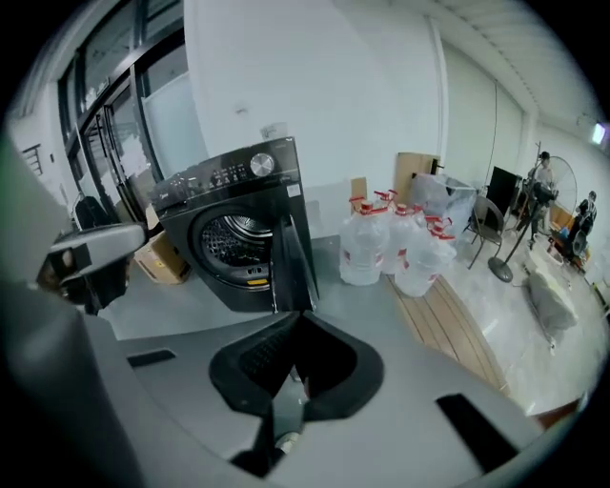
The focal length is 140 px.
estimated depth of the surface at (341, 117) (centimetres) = 95.3
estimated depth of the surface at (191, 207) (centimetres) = 42.2
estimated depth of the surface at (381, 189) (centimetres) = 132.7
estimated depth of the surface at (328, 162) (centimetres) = 117.1
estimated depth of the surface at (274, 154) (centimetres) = 37.2
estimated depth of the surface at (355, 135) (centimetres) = 104.3
